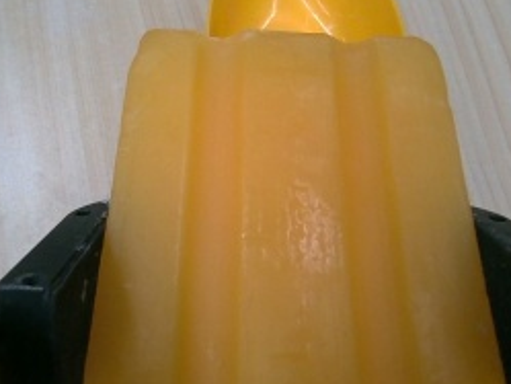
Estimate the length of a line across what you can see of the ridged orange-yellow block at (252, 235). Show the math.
Physical span ≈ 6.4 cm
Edges: (107, 235), (473, 235)
Apparent span = 473 − 107 = 366 px
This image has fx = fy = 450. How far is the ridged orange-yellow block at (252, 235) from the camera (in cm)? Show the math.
Distance = focal length × physical span / apparent span = 450 × 6.4 / 366 = 7.9 cm
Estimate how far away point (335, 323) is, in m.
0.073
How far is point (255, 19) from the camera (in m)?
0.195
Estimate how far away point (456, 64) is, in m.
0.234
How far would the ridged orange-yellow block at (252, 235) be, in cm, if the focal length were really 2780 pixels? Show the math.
Distance = focal length × physical span / apparent span = 2780 × 6.4 / 366 = 48.6 cm
